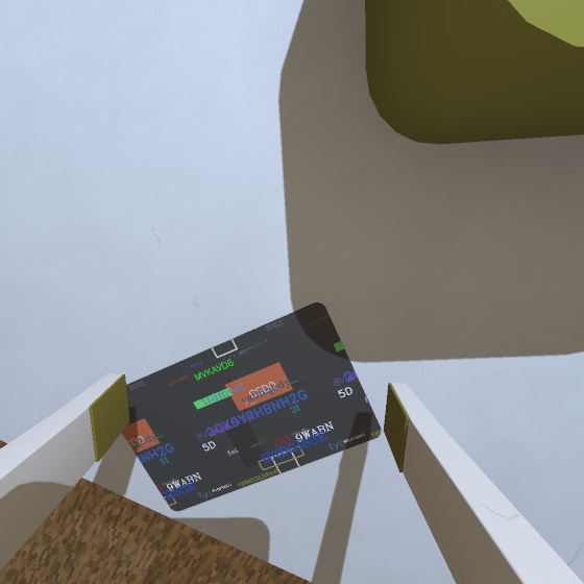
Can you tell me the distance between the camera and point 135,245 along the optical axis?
0.109m

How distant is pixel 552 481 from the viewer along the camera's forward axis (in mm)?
124

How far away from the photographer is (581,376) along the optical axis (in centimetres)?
11.4

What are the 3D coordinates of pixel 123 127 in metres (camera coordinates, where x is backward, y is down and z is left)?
(-0.101, -0.048, 0.050)

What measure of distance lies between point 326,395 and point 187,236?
0.070 m

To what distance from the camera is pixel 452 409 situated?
0.118 m

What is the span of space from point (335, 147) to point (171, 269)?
0.207ft

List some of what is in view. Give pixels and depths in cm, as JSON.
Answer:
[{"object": "card", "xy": [248, 409], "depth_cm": 12.0}]

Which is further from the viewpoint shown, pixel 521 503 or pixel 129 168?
pixel 521 503

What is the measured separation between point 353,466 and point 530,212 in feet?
0.337

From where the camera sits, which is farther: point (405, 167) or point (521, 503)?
point (521, 503)

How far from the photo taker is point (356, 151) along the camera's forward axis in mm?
100

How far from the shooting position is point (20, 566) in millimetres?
1269

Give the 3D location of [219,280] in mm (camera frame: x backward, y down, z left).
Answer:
(-111, -4, 23)

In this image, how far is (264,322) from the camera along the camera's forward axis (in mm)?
113

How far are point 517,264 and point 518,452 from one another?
6.8 centimetres

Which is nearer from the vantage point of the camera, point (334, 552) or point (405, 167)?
point (405, 167)

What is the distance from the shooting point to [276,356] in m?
0.115
